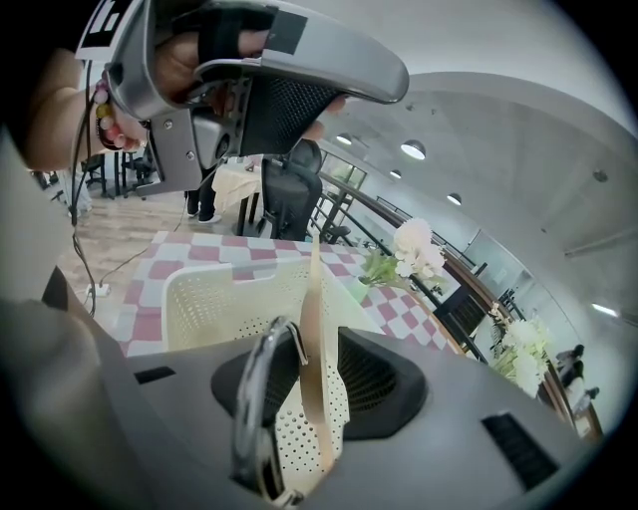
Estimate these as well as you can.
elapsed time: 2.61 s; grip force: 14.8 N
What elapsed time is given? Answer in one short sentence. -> The elapsed time is 2.61 s.
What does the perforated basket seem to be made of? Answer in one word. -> Plastic
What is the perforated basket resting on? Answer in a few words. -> On the checkered tablecloth
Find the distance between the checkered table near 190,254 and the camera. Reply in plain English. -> 36.0 centimeters from the camera.
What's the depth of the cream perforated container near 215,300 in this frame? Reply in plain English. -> 21.8 centimeters from the camera.
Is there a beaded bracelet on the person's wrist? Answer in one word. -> Yes
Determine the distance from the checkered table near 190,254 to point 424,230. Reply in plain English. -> Just about 57.7 centimeters.
